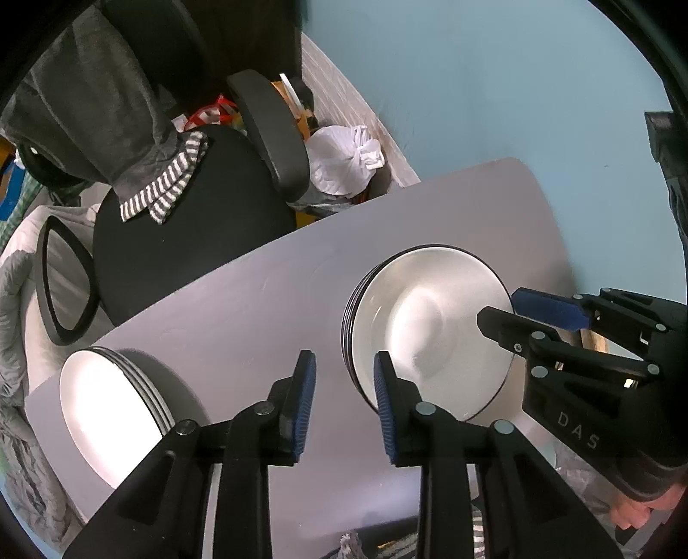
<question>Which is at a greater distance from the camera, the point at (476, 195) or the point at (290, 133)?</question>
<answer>The point at (290, 133).</answer>
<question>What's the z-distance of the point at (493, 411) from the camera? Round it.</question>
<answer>9 inches.</answer>
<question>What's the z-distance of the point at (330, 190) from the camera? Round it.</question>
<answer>25 inches.</answer>
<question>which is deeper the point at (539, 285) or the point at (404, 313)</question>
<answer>The point at (539, 285).</answer>
